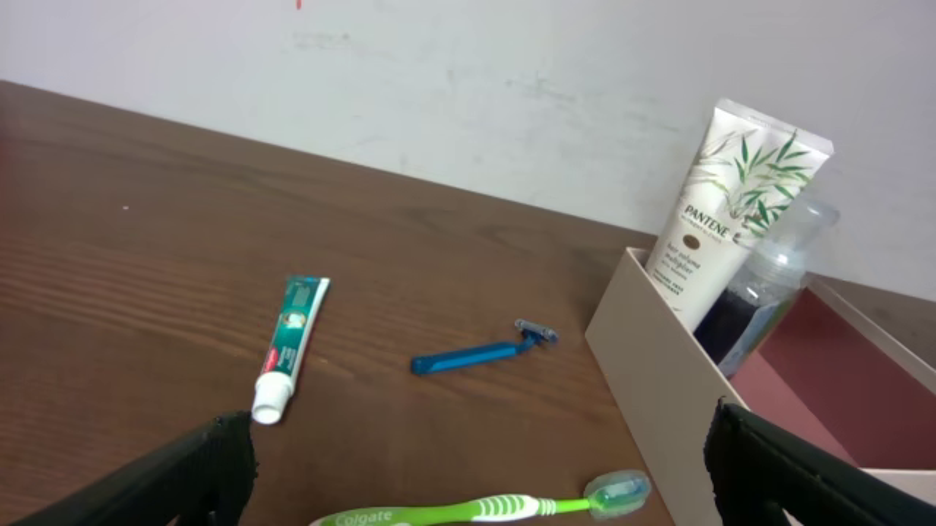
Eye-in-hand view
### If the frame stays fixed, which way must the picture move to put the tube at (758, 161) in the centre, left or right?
left

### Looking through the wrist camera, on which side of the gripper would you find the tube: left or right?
right

